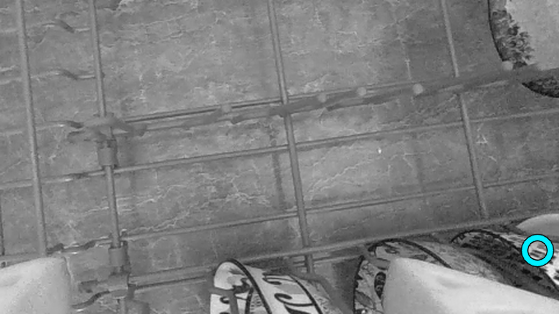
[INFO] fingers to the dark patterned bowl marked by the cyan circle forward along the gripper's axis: 8.1 centimetres
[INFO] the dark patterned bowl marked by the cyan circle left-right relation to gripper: Right
